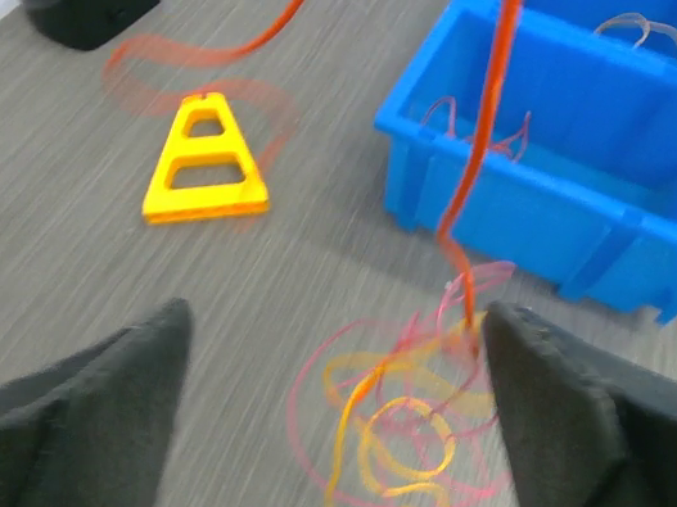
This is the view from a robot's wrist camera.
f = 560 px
The distance from the camera to the spot at pixel [644, 443] is 72 mm.
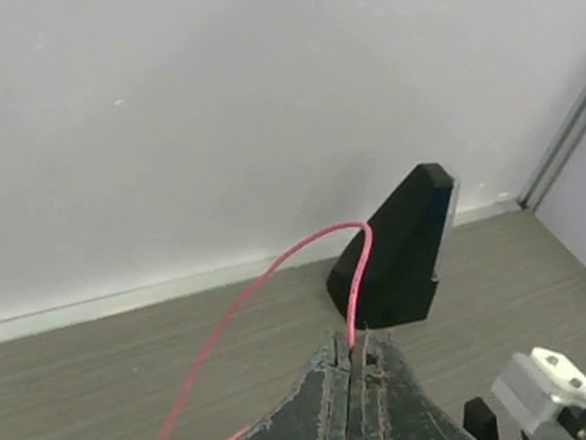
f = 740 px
The distance from the camera to the spot at pixel [232, 262] is 882 mm.
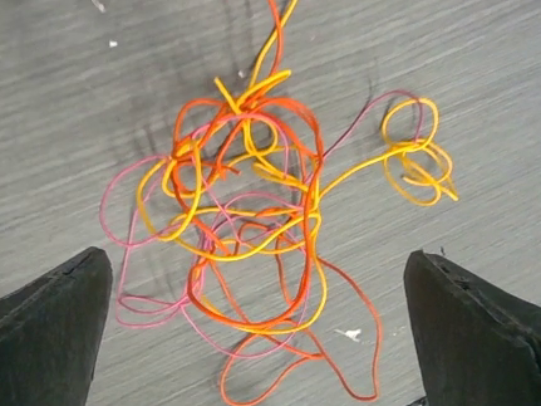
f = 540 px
The distance from the camera to the spot at pixel [458, 384] is 111 mm.
